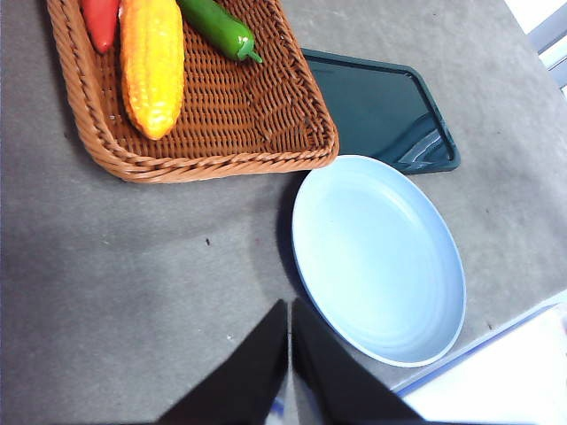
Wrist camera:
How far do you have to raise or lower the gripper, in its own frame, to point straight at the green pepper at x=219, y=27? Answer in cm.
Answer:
Up 10.0cm.
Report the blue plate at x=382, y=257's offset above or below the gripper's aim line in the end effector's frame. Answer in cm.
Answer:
Down 11.0cm.
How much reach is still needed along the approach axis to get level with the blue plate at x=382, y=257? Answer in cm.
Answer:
25.4cm.
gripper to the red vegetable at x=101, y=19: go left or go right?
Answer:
Left.
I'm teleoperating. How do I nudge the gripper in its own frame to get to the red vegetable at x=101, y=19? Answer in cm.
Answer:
Left 14.4cm, up 10.1cm, forward 23.2cm.
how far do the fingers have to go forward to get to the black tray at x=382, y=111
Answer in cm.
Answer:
41.4cm.
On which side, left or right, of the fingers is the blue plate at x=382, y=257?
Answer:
Right.
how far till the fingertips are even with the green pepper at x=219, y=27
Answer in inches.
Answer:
11.5in.
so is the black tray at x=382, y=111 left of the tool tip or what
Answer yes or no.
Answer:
No.
